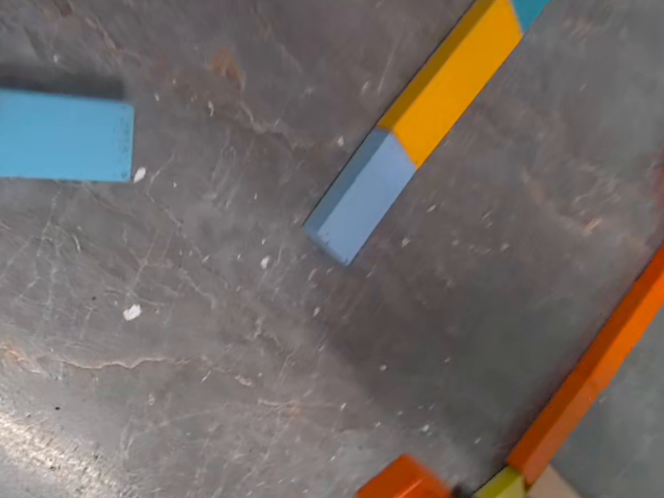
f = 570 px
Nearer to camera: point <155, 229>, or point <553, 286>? point <155, 229>
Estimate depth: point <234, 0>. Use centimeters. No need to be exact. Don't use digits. twenty-five centimetres
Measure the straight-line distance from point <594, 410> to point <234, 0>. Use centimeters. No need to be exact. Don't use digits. forty-seven centimetres
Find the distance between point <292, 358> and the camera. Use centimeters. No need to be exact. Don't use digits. thirty-two centimetres
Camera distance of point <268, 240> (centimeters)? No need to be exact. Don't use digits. twenty-nine centimetres
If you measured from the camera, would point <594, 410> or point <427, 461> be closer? point <427, 461>
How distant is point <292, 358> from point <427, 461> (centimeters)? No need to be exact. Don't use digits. sixteen centimetres
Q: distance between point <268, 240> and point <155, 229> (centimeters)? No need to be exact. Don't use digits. six centimetres
